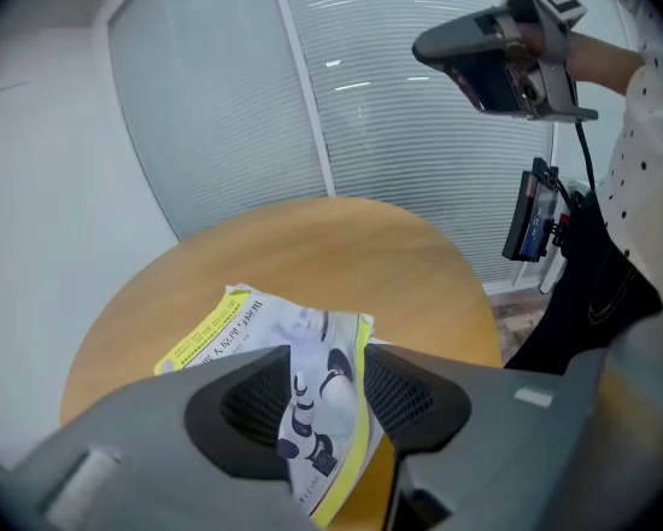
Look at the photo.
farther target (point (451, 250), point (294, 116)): point (294, 116)
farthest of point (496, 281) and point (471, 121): point (496, 281)
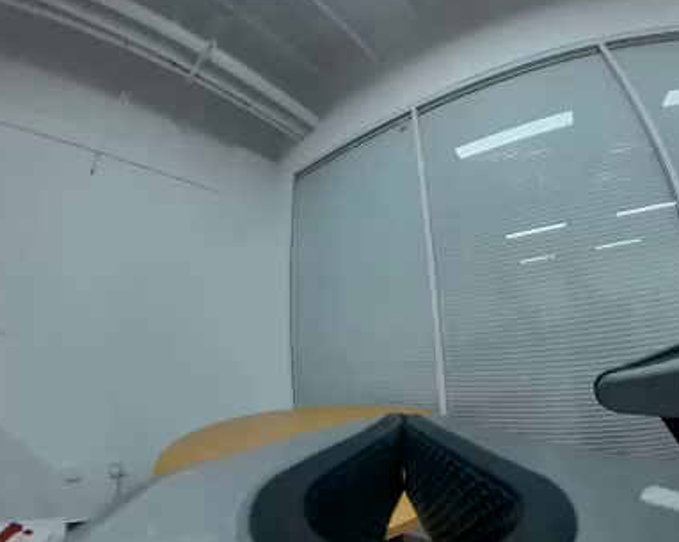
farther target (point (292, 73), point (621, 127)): point (292, 73)
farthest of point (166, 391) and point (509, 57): point (166, 391)
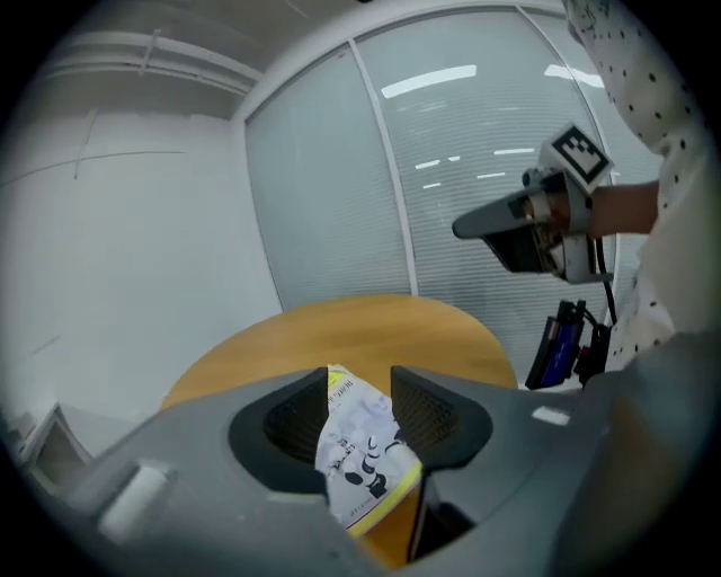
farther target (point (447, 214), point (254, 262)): point (254, 262)
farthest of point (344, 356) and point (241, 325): point (241, 325)
